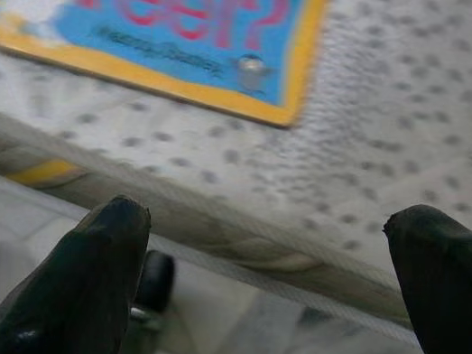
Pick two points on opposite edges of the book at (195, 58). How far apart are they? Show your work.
Actual size ≈ 16.1 cm
Opposite edges: (28, 58), (314, 58)
Size in pixels = 314 - 28 = 286 px
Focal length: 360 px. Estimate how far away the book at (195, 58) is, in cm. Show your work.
Depth = focal length × actual size / size in pixels = 360 × 16.1 / 286 = 20.3 cm
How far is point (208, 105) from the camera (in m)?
0.205
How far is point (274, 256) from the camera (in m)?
0.220
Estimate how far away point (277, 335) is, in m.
0.683
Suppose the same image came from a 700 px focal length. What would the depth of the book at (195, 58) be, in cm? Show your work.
Depth = focal length × actual size / size in pixels = 700 × 16.1 / 286 = 39.4 cm
